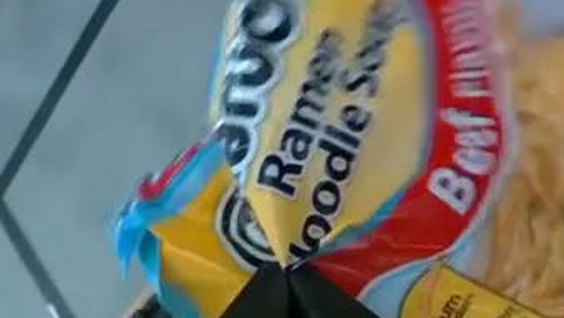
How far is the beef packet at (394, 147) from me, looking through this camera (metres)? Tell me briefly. 0.12m from the camera.
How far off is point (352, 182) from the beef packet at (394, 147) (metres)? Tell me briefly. roughly 0.01m
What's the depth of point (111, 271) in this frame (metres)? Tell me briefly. 1.49m or so.
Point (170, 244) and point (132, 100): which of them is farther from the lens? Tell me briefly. Point (132, 100), by depth.
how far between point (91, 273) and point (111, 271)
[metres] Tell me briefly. Approximately 0.08m.
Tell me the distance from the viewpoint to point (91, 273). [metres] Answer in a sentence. Its depth is about 1.53m.
